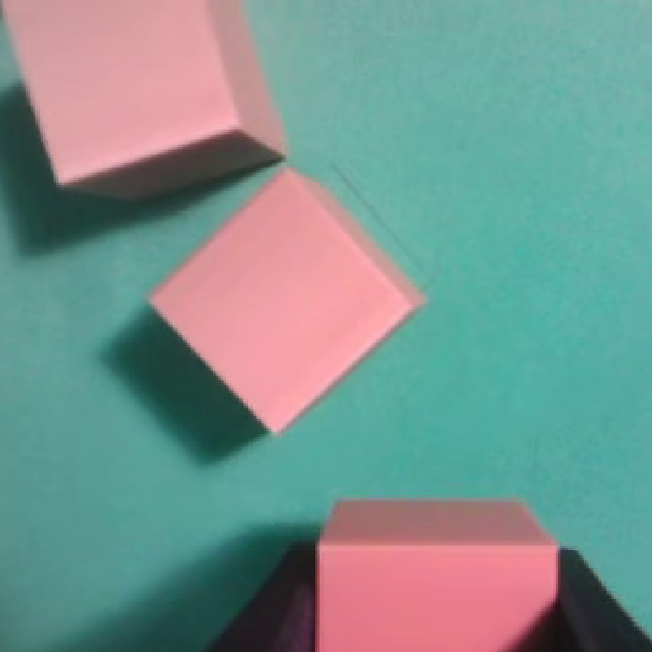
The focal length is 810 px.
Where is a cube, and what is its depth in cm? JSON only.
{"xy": [438, 590], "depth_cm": 10.0}
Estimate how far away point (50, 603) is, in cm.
16.8
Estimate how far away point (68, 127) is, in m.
0.129
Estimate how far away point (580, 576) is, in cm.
10.6
